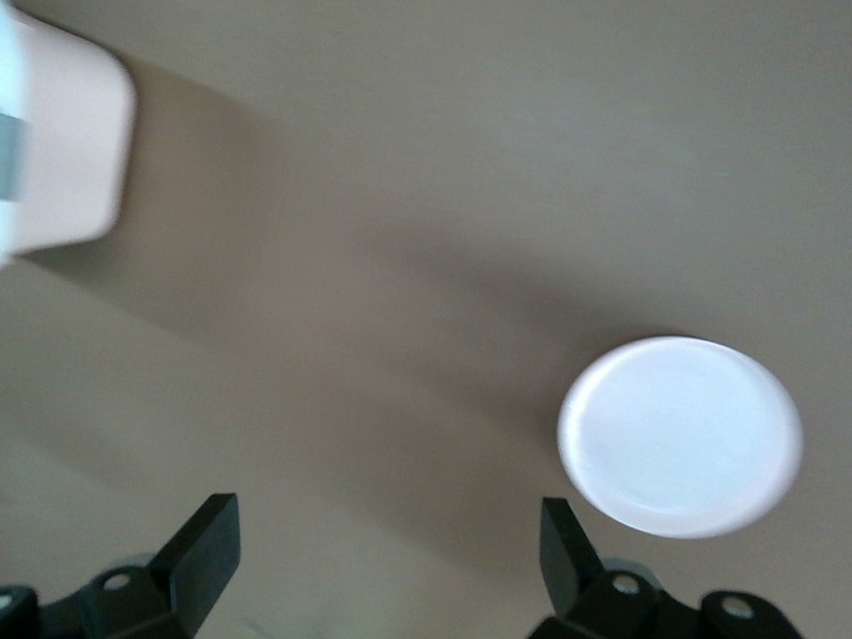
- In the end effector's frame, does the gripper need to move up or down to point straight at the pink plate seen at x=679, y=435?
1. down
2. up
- 1.
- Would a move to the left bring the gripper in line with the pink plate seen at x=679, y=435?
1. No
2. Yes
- 1.
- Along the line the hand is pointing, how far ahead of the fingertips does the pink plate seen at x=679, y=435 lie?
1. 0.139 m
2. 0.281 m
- 2.
